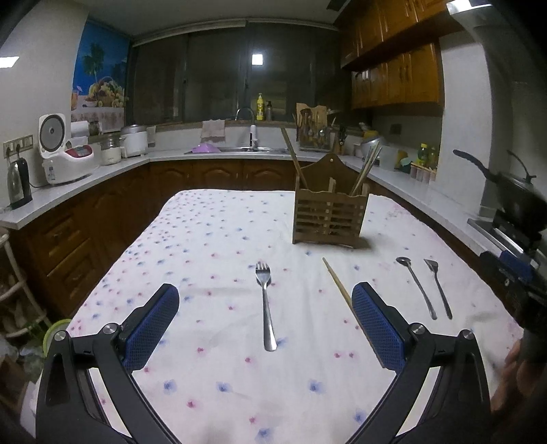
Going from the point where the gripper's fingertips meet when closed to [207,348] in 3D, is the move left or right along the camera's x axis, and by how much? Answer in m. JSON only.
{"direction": "left", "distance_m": 0.065}

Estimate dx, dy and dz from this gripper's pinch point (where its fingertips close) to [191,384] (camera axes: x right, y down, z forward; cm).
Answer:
(-7.3, 13.0, 3.2)

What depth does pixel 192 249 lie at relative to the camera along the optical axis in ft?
1.29

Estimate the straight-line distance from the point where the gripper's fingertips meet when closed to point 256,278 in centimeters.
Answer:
20.4

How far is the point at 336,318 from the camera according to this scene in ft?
0.84

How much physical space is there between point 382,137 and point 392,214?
103.7 centimetres

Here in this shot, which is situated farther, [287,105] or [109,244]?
[287,105]

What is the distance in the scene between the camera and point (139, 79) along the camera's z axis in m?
1.63

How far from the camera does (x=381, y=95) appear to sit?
3.768 ft

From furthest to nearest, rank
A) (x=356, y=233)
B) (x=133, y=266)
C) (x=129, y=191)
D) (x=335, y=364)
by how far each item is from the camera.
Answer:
(x=129, y=191), (x=356, y=233), (x=133, y=266), (x=335, y=364)

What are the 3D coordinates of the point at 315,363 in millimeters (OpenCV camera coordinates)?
(58, 155, 194)

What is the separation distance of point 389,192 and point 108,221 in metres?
1.46

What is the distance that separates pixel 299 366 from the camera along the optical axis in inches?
7.50

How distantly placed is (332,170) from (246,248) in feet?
0.80

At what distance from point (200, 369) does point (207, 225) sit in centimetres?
35.4

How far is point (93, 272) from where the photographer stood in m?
0.82

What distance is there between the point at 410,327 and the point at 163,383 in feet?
0.74

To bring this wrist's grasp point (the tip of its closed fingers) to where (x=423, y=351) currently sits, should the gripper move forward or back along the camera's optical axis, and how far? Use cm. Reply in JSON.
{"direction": "back", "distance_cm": 8.3}

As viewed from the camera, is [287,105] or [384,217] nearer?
[384,217]

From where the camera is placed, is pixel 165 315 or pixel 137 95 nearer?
pixel 165 315

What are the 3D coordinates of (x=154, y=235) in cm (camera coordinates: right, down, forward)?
(-24.6, 2.5, 43.3)

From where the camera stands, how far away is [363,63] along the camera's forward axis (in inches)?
48.54

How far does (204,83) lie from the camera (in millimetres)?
1742

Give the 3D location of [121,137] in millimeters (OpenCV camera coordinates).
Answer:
(-1196, -740, 1381)

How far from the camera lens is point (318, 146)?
168.8 centimetres

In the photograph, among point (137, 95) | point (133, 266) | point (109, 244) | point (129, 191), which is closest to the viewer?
point (133, 266)

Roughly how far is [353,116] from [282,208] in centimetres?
182.9
